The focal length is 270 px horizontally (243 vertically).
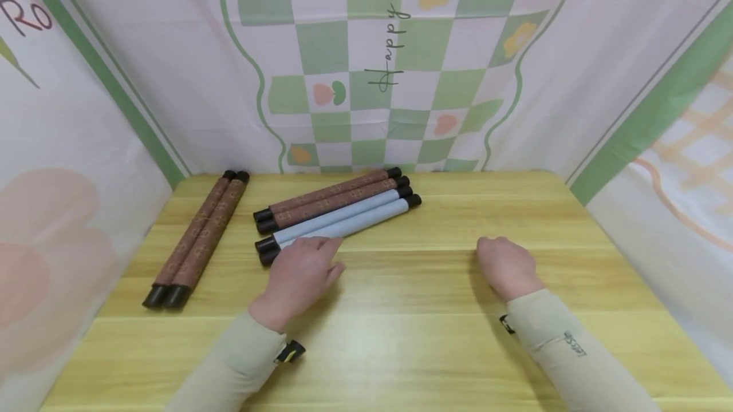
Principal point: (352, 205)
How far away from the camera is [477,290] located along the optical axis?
0.510m

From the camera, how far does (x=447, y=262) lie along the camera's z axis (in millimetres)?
554

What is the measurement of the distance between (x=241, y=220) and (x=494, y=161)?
650 millimetres

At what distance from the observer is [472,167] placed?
0.728 metres

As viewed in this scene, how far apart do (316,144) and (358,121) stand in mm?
122

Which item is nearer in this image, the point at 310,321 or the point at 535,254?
the point at 310,321

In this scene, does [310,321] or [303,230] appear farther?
[303,230]

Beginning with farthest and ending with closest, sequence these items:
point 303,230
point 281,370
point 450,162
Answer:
point 450,162
point 303,230
point 281,370

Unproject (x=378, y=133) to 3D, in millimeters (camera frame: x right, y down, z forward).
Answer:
(61, -186, 635)

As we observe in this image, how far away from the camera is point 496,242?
0.467m

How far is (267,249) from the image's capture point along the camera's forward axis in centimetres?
53.8

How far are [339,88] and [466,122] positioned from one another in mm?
294

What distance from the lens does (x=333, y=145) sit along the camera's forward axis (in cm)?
65.9

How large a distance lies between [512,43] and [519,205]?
38.8 cm

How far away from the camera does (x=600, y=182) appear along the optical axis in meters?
0.618

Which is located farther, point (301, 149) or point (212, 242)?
point (301, 149)

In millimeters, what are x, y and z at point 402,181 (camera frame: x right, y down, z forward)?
(124, -66, 679)

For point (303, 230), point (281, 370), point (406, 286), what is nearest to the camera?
point (281, 370)

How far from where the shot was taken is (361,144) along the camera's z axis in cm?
66.3

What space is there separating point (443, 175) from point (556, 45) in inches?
14.33

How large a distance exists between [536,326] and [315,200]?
0.464 meters

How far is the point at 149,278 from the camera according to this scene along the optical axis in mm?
536

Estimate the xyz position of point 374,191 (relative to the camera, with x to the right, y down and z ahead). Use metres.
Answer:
(0.052, -0.039, 0.649)
